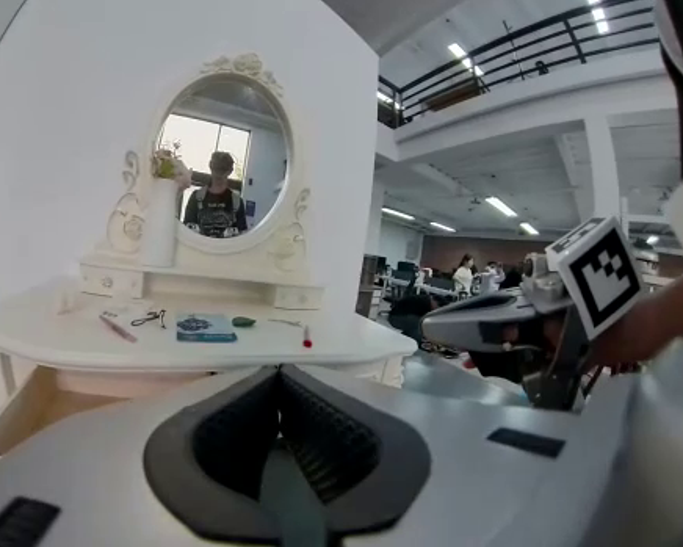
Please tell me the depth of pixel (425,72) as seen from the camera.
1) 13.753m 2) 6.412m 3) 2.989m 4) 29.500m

3

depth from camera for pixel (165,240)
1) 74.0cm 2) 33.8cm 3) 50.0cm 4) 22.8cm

3

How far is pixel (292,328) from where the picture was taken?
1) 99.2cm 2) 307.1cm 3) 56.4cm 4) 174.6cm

3

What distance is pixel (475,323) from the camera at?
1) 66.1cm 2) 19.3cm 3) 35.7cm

2

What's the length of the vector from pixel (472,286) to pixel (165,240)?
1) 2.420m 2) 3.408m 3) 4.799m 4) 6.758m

3

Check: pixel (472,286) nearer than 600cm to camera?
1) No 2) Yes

2

